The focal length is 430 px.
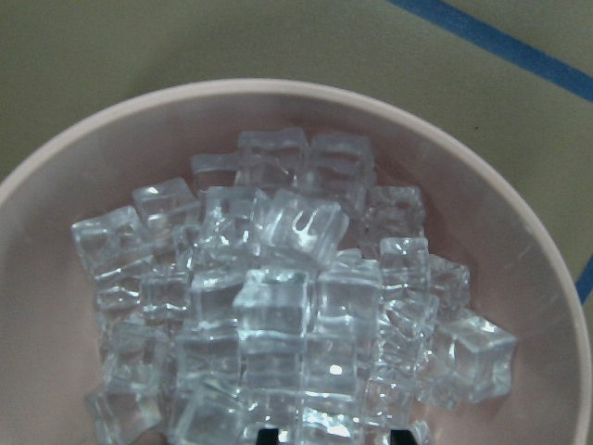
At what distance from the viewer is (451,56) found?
19.9 cm

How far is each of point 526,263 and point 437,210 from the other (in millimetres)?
41

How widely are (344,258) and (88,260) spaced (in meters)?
0.10

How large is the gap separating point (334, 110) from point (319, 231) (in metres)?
0.05

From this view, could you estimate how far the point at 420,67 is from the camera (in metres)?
0.20

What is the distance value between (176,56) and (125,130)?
0.10 m

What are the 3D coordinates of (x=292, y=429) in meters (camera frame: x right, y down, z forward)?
(-0.002, 0.082, 0.169)

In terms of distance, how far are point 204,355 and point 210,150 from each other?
80mm

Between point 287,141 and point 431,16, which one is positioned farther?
point 431,16

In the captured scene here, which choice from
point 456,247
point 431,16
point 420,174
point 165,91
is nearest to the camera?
point 165,91

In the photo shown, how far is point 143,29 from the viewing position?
0.20 metres

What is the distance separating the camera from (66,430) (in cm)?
17.7

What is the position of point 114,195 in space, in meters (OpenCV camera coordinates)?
(-0.070, -0.010, 0.163)

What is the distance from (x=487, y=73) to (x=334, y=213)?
11.3 centimetres

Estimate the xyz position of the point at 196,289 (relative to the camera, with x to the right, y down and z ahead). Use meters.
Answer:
(-0.038, 0.026, 0.163)

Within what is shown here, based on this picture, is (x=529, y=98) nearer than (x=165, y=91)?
No

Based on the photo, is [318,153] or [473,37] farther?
[473,37]

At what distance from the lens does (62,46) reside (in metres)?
0.20

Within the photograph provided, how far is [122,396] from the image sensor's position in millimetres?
181

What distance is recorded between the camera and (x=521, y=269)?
0.13 m

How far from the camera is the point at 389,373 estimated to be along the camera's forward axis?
0.17 meters

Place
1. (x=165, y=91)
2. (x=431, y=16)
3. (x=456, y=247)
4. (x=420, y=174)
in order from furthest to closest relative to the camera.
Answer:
1. (x=431, y=16)
2. (x=456, y=247)
3. (x=420, y=174)
4. (x=165, y=91)

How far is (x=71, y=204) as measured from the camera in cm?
14.8
